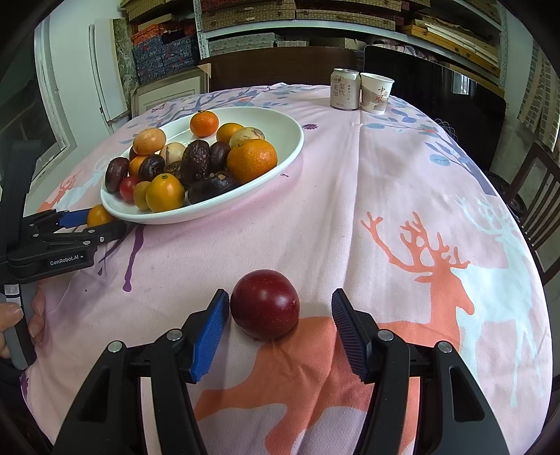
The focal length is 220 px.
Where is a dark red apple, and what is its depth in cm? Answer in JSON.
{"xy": [265, 302], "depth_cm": 10.3}
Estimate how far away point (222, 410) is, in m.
0.087
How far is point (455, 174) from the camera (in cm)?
20.8
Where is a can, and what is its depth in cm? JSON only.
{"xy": [345, 82], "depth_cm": 33.4}
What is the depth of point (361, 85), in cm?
34.2
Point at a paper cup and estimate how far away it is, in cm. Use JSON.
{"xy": [376, 87], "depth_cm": 31.7}
